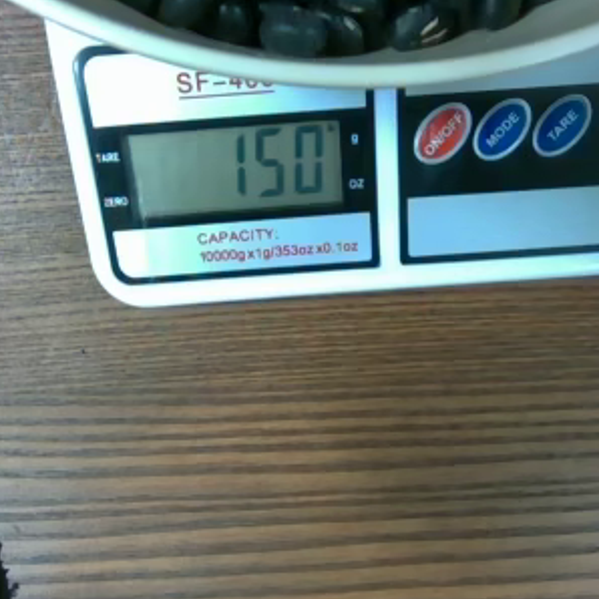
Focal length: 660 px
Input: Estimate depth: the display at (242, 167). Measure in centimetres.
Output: 15.8 centimetres
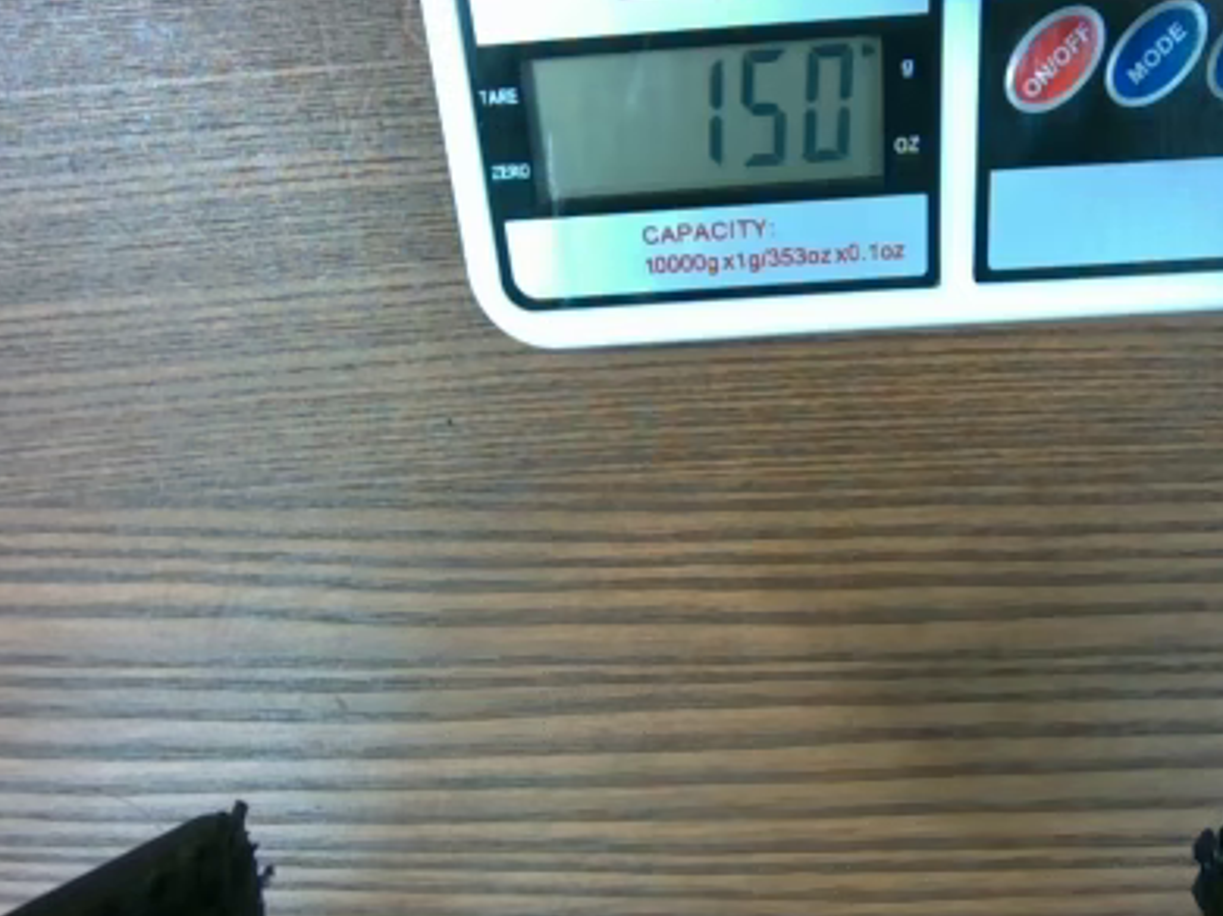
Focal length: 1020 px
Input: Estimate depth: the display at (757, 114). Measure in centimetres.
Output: 14.9 centimetres
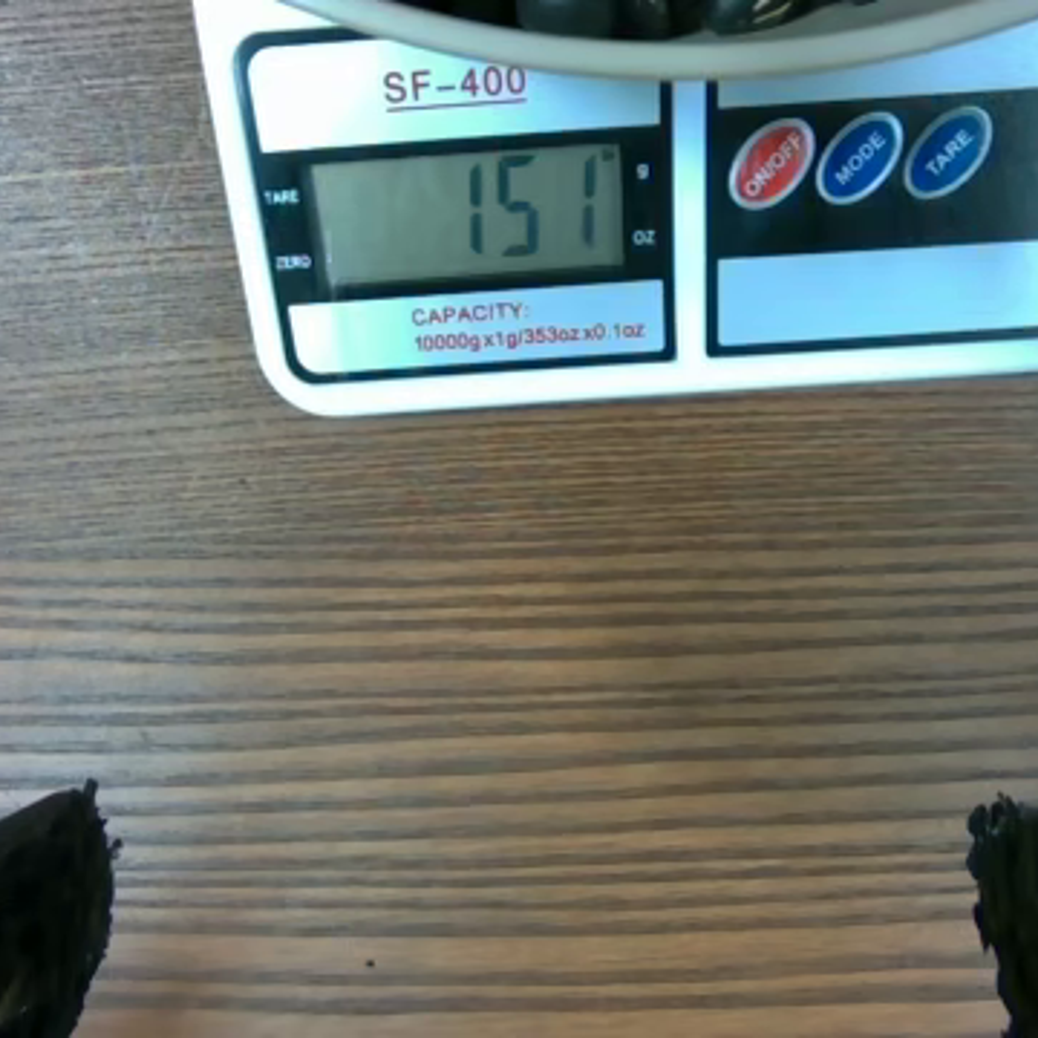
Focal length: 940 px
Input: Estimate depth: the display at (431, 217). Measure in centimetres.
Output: 15.5 centimetres
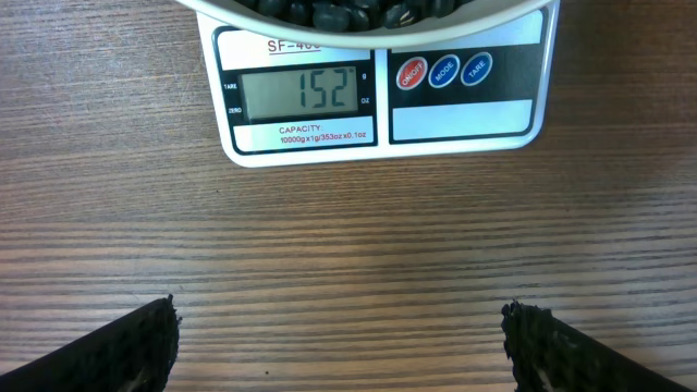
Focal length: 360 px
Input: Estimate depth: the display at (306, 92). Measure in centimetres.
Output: 15.8 centimetres
